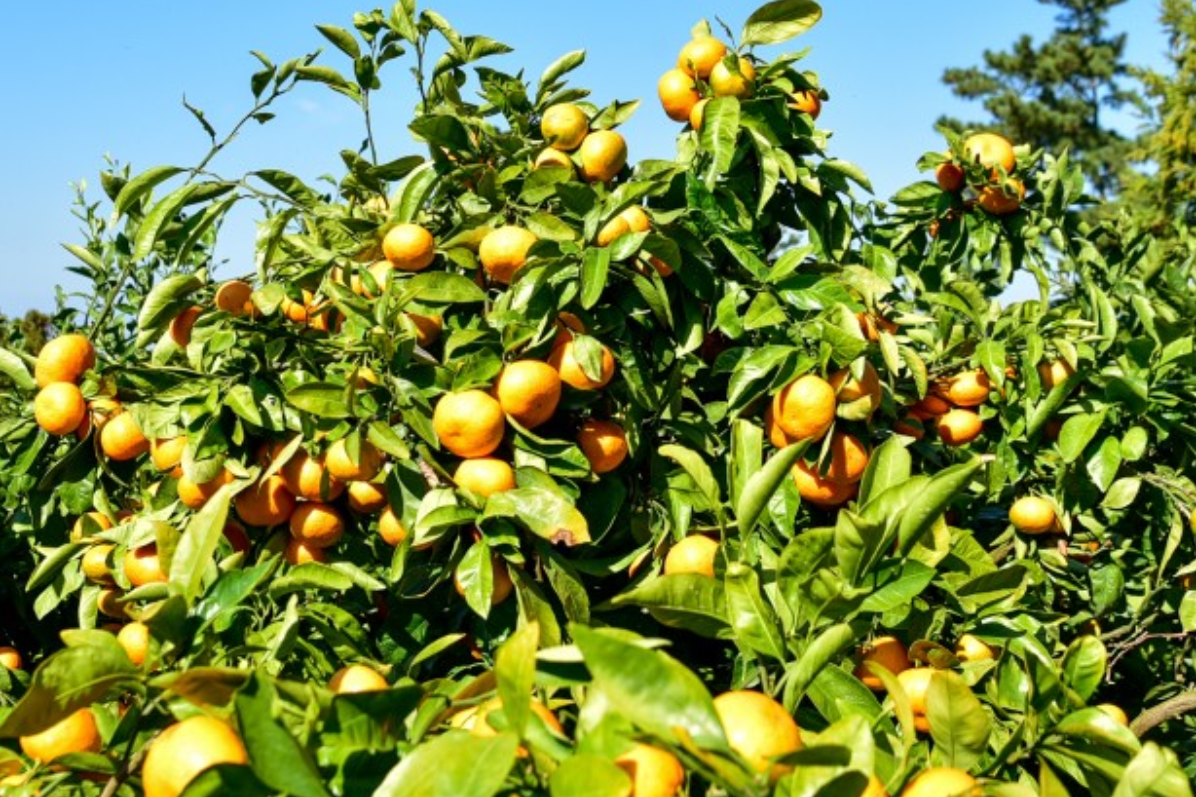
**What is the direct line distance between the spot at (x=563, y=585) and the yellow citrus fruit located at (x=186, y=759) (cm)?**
Measured point to point, the spot at (x=563, y=585) and the yellow citrus fruit located at (x=186, y=759) are 41.7cm apart.

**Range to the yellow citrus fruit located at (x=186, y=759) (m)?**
Measured from the camera, the yellow citrus fruit located at (x=186, y=759) is 0.934m away.

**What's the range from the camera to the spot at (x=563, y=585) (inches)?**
The spot at (x=563, y=585) lies at roughly 49.6in from the camera.

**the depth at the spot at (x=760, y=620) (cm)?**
In this image, the depth of the spot at (x=760, y=620) is roughly 106.3cm.

